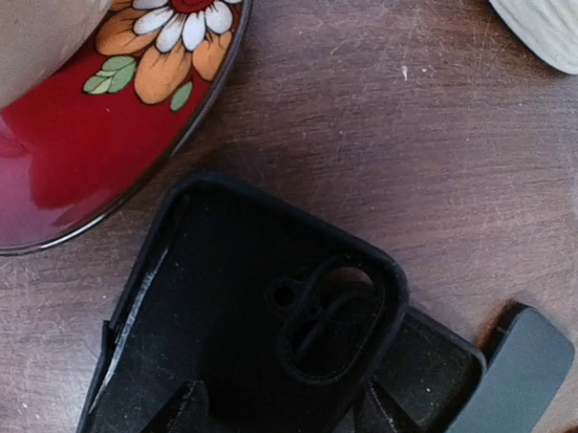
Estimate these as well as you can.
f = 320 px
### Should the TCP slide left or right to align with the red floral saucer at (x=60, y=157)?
left

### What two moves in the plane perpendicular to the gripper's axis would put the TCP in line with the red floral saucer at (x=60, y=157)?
72 millimeters to the left, 73 millimeters up

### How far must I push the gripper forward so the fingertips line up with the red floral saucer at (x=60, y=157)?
26 millimeters

